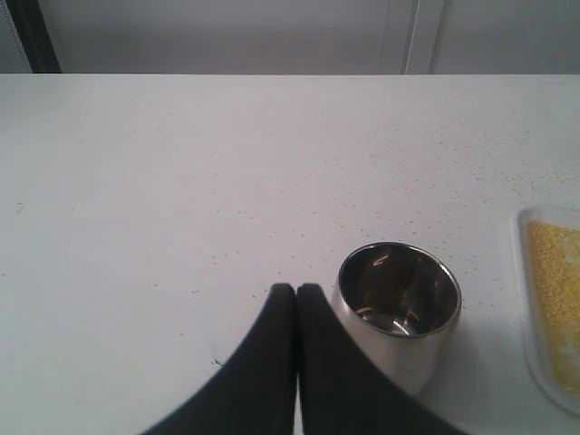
Question: What's the depth to the surface at 429,368 (cm)? Number only.
Answer: 24.5

Question: Length of the straight line joining the surface at 150,289 and the surface at 484,324 (cm)? Number only.
Answer: 23.9

Question: Which sits closer to the camera, the surface at 176,70 or the surface at 150,289, in this frame?
Answer: surface at 150,289

Question: From the camera, how far is the surface at 274,121 (cm)? Number only.
Answer: 54.2

Question: checking depth order, the surface at 484,324 or the surface at 261,97 nearer the camera?
Answer: surface at 484,324

Question: camera to the surface at 102,90 distance pls
[cm] Number only.
Answer: 60.4

